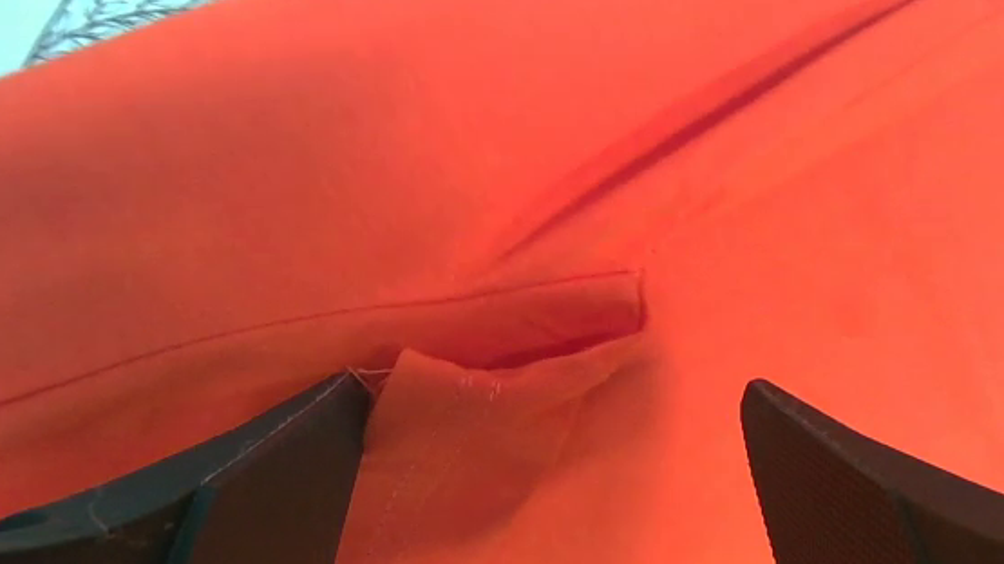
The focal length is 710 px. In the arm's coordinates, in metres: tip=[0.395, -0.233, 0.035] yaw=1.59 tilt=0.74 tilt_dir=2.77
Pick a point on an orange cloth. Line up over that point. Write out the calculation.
Orange cloth: at (608, 147)
Where the gripper would land: (538, 381)
Error right in the picture ≈ 0.019 m
Error up in the picture ≈ 0.051 m
Picture right, in the arm's axes = (cos(yaw), sin(yaw)) = (cos(1.59), sin(1.59)) = (-0.019, 1.000)
Picture up, in the arm's axes = (-sin(yaw), cos(yaw)) = (-1.000, -0.019)
Move = error right × picture right + error up × picture up = 0.019 × (-0.019, 1.000) + 0.051 × (-1.000, -0.019) = (-0.051, 0.018) m
Target = tip + move = (0.395, -0.233) + (-0.051, 0.018) = (0.344, -0.215) m
Distance to move = √((-0.051)² + 0.018²) = 0.054 m
Lined up already (within 0.02 m)? 0.054 ≥ 0.02, so no
